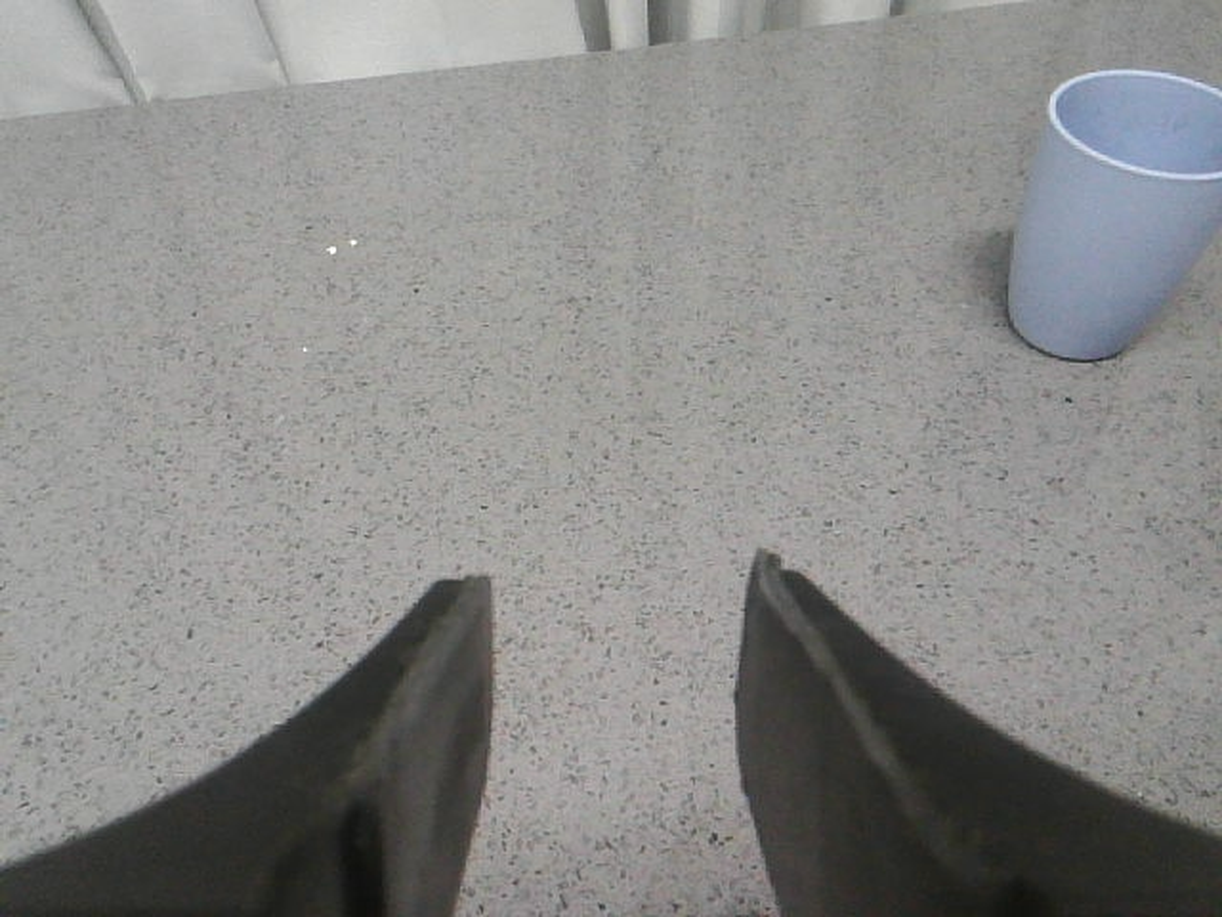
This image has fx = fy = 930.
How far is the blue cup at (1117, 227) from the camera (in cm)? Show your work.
Real size ~ 12.1 cm
Opposite edges: (1084, 360), (1158, 71)
Size in the image = sqrt((1158 - 1084)**2 + (360 - 71)**2) = 298 px
Distance from the camera = focal length * real size / size in the image = 930 * 12.1 / 298 = 37.8 cm
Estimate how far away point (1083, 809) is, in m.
0.07
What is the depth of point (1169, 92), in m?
0.38
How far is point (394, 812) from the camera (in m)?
0.08
